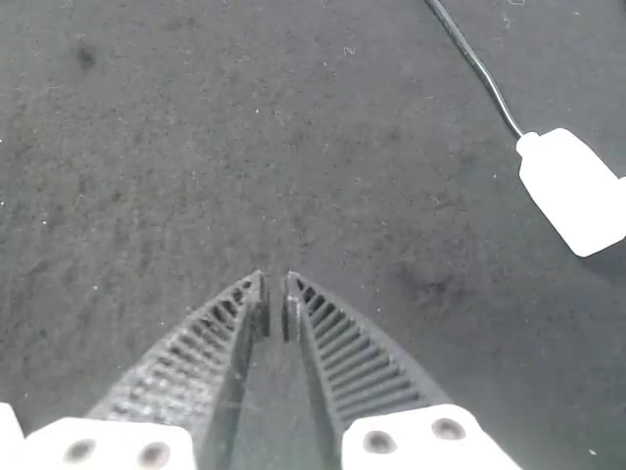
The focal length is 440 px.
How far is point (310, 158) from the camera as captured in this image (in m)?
0.22

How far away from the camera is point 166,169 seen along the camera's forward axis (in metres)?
0.23

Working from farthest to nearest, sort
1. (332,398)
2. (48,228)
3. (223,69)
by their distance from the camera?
(223,69)
(48,228)
(332,398)

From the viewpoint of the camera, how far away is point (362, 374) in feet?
0.30

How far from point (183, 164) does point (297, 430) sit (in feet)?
0.45

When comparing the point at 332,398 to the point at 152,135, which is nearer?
the point at 332,398

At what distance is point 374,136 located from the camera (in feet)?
0.74

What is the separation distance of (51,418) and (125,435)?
5.90 inches

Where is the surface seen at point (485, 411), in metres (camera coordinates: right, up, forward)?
(0.069, -0.071, 0.174)

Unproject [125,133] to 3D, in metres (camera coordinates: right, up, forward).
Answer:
(-0.098, 0.051, 0.240)

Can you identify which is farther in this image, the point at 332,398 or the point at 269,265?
the point at 269,265

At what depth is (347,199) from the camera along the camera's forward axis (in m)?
0.21

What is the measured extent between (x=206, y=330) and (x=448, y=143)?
0.531ft

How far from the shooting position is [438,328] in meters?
0.19

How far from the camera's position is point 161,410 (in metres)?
0.08

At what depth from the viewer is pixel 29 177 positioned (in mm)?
236

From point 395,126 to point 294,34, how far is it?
8.3cm

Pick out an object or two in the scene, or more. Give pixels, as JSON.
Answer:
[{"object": "thin black cord", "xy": [479, 69]}]
